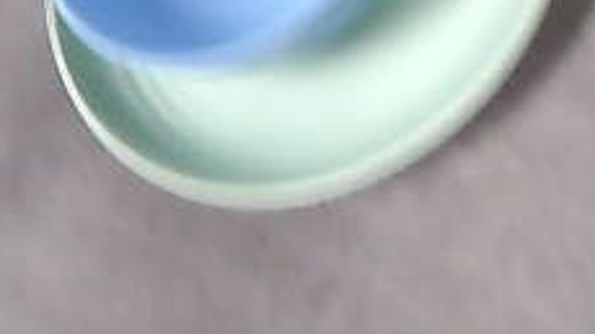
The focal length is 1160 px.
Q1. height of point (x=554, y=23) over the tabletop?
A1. 0 mm

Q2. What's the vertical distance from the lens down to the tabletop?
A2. 356 mm

